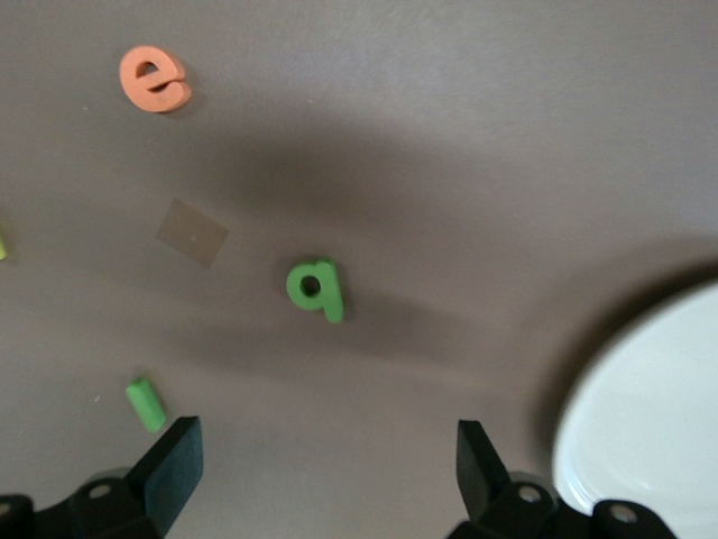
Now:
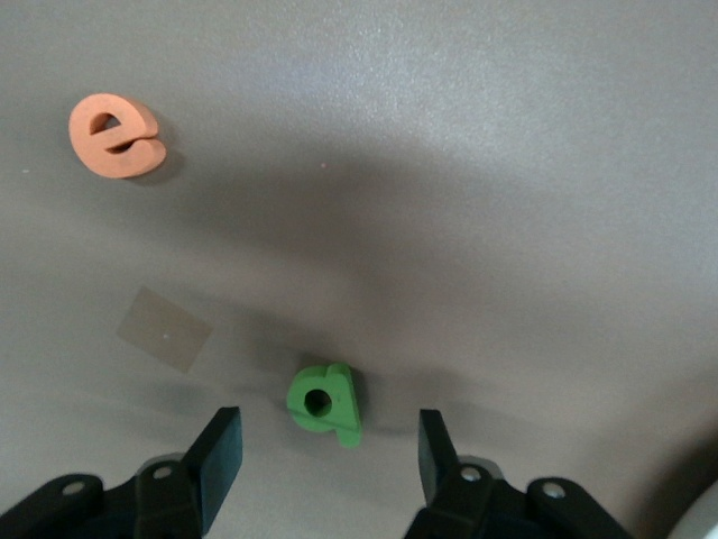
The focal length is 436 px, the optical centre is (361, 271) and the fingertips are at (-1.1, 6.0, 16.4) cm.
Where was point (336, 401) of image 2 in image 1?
[324, 285]
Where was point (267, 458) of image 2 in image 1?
[271, 333]
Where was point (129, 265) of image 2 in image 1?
[164, 182]
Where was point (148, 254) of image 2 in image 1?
[179, 173]
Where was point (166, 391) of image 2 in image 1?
[194, 282]
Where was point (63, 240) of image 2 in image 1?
[114, 163]
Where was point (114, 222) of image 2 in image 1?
[153, 148]
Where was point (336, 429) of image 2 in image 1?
[324, 307]
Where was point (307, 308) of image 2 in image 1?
[301, 213]
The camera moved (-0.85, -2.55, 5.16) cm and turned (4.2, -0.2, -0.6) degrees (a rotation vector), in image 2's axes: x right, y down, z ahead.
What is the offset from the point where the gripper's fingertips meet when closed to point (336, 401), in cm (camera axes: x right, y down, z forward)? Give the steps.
In image 1: (324, 285)
Lens distortion: small
With the camera's turn undone = (324, 285) rotated by (-4.2, 0.2, 0.6) degrees = (325, 317)
Shift in y = 317 − 401 = -84 px
Pixels from centre = 317 − 271 = 46 px
Depth = (focal length × move down − pixels from centre × move ahead) ÷ shift = (436 × (-2.55) − 46 × 5.16) ÷ (-84) = (-1111.8 − 237.36) ÷ (-84) = -1349.16 ÷ (-84) = 16.1 cm
Right of the camera = (x − centre x) × depth ÷ focal length = (336 − 361) × 16.1 ÷ 436 = -0.9 cm
Down from the camera = (y − centre y) × depth ÷ focal length = (401 − 271) × 16.1 ÷ 436 = 4.8 cm
From the fingertips = (right, down, depth) − fingertips = (-0.9, 4.8, 16.1) − (-1.1, 6.0, 16.4) = (0.2, -1.2, -0.3) cm
Would closing now pinch that exact spot? maybe
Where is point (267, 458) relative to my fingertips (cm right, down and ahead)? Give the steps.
In image 1: (271, 333)
Lens distortion: small
With the camera's turn undone = (271, 333) rotated by (-4.2, 0.2, 0.6) degrees = (271, 365)
Shift in y = 365 − 458 = -93 px
Pixels from centre = 365 − 271 = 94 px
Depth = (focal length × move down − pixels from centre × move ahead) ÷ shift = (436 × (-2.55) − 94 × 5.16) ÷ (-93) = (-1111.8 − 485.04) ÷ (-93) = -1596.84 ÷ (-93) = 17.2 cm
Right of the camera ≈ -3.8 cm
Down from the camera ≈ 7.5 cm
From the fingertips = (right, down, depth) − fingertips = (-3.8, 7.5, 17.2) − (-1.1, 6.0, 16.4) = (-2.7, 1.5, 0.8) cm
Would closing now pinch that exact spot? maybe
